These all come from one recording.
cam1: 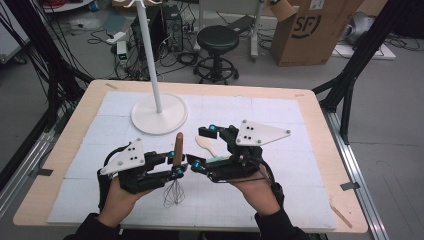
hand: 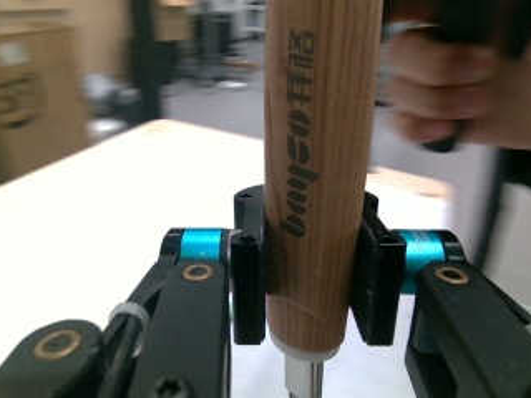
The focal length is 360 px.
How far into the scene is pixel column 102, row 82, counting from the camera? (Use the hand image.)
2.37 metres
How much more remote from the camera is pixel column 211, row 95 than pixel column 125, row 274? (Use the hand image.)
2.83 metres
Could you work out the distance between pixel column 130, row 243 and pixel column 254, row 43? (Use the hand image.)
5.44 metres
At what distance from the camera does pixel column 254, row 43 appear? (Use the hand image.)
5.31 metres
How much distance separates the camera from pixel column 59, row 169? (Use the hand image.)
0.53 metres
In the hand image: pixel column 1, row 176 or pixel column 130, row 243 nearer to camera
Pixel column 130, row 243
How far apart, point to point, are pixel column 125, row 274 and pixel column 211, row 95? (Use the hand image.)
3.02 metres
